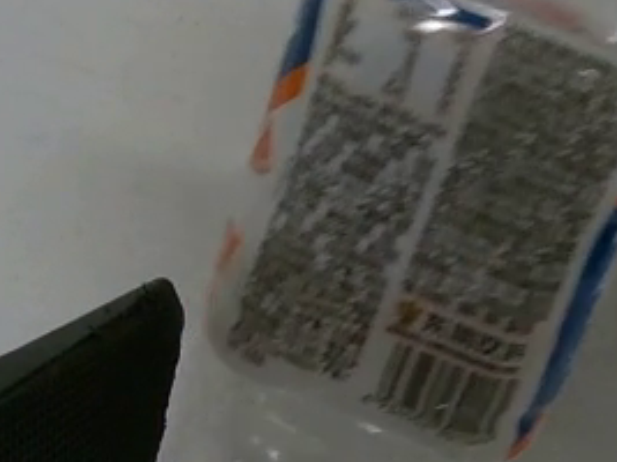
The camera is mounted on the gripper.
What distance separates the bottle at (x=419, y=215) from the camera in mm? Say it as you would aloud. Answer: one hundred thirty-eight millimetres
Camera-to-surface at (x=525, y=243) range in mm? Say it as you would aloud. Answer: one hundred thirty-seven millimetres
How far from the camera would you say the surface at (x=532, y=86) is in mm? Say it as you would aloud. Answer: one hundred twenty-nine millimetres
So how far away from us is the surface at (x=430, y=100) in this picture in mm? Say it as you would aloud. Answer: one hundred thirty-one millimetres
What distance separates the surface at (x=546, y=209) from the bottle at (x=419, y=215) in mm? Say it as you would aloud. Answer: twenty millimetres
